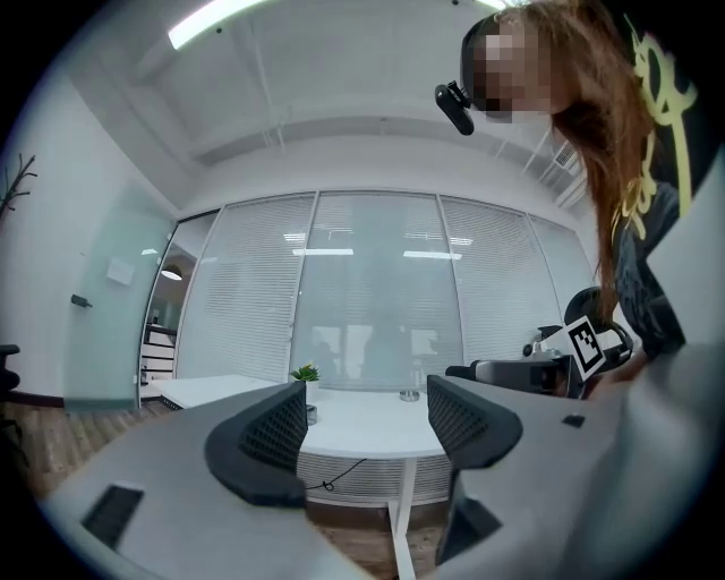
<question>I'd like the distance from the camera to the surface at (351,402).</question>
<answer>68.4 centimetres</answer>
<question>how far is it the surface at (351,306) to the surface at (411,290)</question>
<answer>38.9 centimetres</answer>
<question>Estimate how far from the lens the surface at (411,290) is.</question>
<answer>105.3 centimetres</answer>
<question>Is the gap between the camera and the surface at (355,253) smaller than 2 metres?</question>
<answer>yes</answer>
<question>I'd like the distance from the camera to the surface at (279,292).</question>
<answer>109.2 centimetres</answer>
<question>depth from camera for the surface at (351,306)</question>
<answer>103.9 centimetres</answer>
